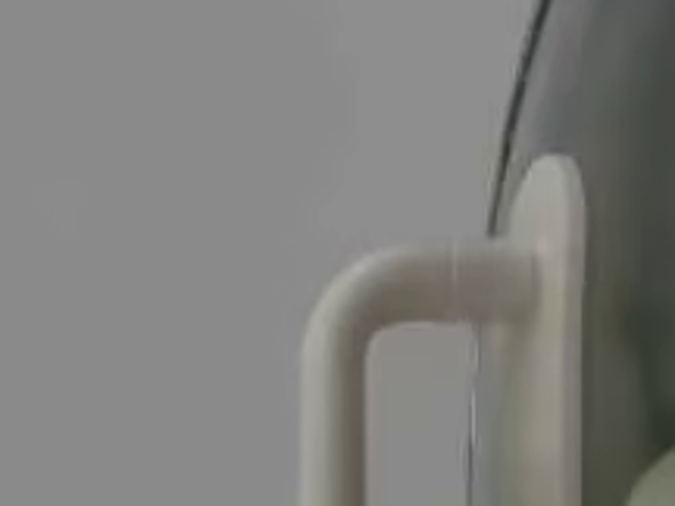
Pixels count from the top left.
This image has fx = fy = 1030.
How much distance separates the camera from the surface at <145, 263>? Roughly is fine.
50 centimetres.
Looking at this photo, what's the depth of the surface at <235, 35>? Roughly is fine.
50 centimetres.
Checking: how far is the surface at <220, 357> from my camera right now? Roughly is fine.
50 centimetres.
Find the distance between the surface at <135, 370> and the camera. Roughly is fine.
49 centimetres.
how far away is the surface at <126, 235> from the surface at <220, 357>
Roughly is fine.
7 centimetres.
